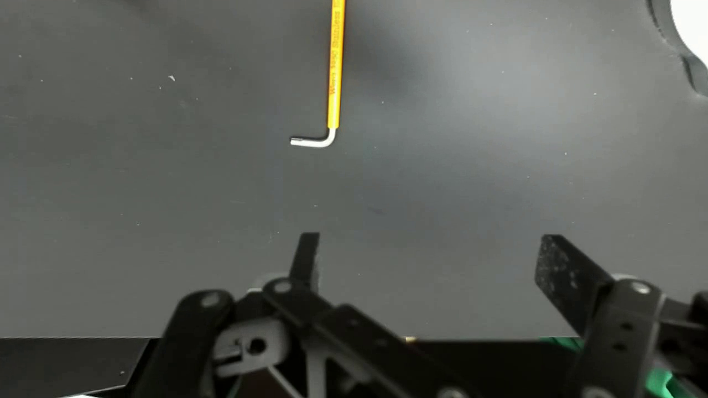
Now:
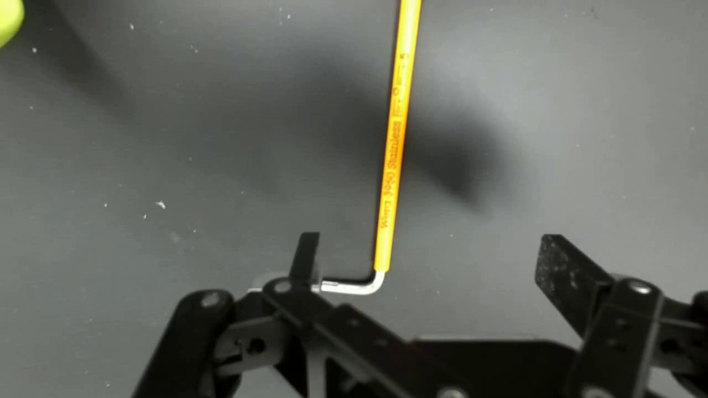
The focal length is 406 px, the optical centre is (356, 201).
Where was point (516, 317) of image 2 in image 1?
[432, 166]
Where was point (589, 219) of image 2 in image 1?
[479, 88]
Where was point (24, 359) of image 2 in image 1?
[74, 203]
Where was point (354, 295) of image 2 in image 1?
[313, 148]
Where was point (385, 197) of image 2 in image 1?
[332, 69]
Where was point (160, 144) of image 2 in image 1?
[168, 28]
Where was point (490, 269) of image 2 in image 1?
[411, 128]
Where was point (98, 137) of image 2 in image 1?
[122, 23]
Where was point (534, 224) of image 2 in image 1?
[440, 92]
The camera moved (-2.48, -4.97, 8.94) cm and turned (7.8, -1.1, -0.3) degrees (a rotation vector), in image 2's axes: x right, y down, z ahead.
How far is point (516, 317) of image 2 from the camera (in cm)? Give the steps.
Match in image 1: (432, 166)
Lens distortion: small
Corrected for the turn = (432, 166) rotated by (-7.8, 1.1, 0.3) degrees = (440, 222)
Parallax in y = 222 - 317 = -95 px
Pixels from centre = 222 - 201 = 21 px
Depth = (focal length * move down - pixels from centre * move ahead) / parallax = (406 * (-4.97) - 21 * 8.94) / (-95) = (-2017.82 - 187.74) / (-95) = -2205.56 / (-95) = 23.2 cm
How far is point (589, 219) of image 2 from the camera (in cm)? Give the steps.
Match in image 1: (479, 88)
Lens distortion: small
Corrected for the turn = (479, 88) rotated by (-7.8, 1.1, 0.3) degrees = (484, 146)
Parallax in x = 484 - 589 = -105 px
Pixels from centre = 484 - 356 = 128 px
Depth = (focal length * move right - pixels from centre * move ahead) / parallax = (406 * (-2.48) - 128 * 8.94) / (-105) = (-1006.88 - 1144.32) / (-105) = -2151.2 / (-105) = 20.5 cm
